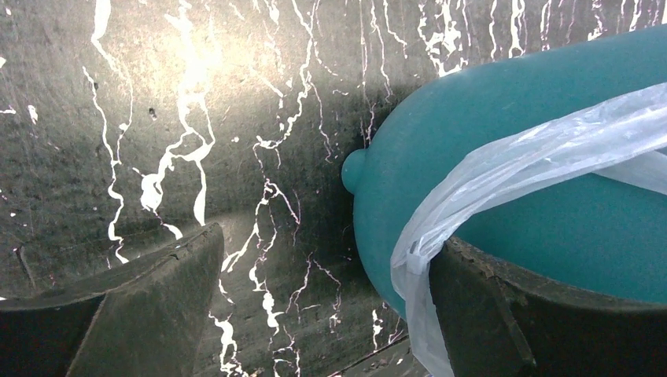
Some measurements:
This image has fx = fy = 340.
[request] What depth would a depth sensor at the camera report for point [554, 179] (inches)? A rough figure will do. Return JSON.
[reply] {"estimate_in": 4}
[request] How far does point [235, 290] lie from the point of view of this shot (inches)? A rough figure will do. Return JSON.
[reply] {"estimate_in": 9}
[request] how far away is point [348, 272] from the camera in this shot
Answer in inches. A rough figure will do. Return JSON.
[reply] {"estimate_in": 11}
[request] Given point [490, 301] and point [100, 93], return the one closer to the camera. Return JSON.
[reply] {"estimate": "point [490, 301]"}
[request] What's the distance between point [359, 143] and point [100, 93] (inches)? A rough figure will do. Return JSON.
[reply] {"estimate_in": 7}
[request] How far is point [316, 110] from me, looking through this camera (inches)? A rough figure will do. Return JSON.
[reply] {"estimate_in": 9}
